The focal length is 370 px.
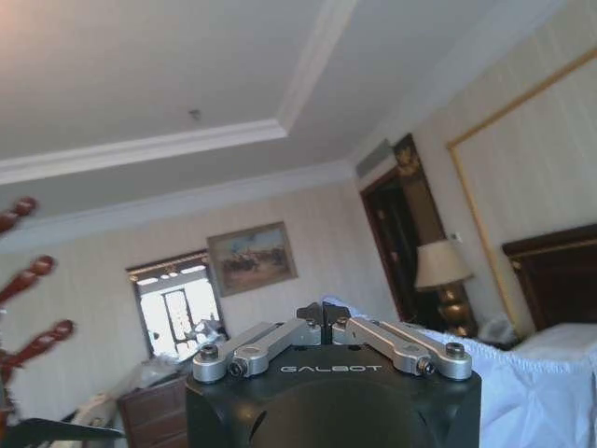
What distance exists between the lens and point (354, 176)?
4.235 metres

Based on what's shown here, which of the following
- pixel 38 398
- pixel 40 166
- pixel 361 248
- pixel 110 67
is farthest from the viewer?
pixel 361 248

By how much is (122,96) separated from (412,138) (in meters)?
2.225

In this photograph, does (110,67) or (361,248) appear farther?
(361,248)

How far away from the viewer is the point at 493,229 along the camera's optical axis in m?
2.538

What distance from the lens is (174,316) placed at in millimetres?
3414

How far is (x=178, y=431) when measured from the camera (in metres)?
2.826

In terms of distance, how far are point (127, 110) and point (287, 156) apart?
1634 mm

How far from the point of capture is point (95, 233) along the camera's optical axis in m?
3.434

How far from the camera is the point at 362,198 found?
416.3 centimetres

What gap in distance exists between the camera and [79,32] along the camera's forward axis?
158.3cm

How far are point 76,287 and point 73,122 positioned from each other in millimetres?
1725

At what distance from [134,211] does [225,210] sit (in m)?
0.869

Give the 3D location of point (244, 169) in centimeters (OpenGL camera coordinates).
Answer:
(-54.3, 57.7, -359.0)

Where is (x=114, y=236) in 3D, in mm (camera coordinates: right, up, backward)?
(-1767, -77, -3470)

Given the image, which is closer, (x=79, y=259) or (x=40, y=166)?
(x=40, y=166)

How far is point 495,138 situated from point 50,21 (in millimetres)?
2452

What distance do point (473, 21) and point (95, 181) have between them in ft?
9.333

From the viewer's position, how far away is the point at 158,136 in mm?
2692

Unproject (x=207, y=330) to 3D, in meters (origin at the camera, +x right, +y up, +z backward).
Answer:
(-0.878, -0.966, -3.463)

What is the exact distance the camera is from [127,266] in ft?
11.301

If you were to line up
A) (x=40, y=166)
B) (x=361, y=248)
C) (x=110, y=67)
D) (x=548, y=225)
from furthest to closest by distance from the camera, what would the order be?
(x=361, y=248) > (x=40, y=166) > (x=548, y=225) > (x=110, y=67)

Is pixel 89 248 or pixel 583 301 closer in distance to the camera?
pixel 583 301
